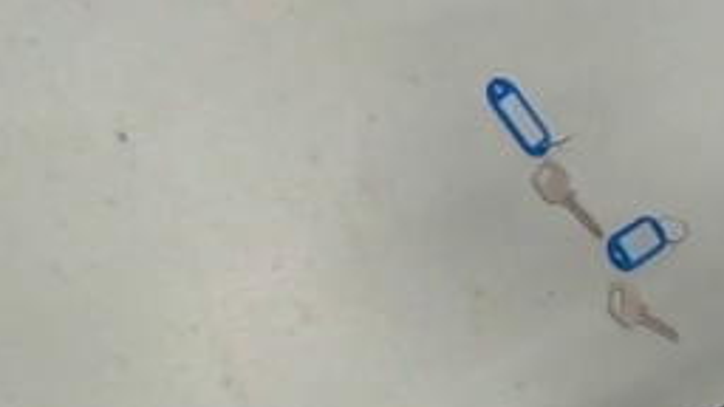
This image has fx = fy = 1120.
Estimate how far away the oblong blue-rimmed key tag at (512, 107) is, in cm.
60.3
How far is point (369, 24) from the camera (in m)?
0.562
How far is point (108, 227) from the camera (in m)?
0.458
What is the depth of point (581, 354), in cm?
57.9
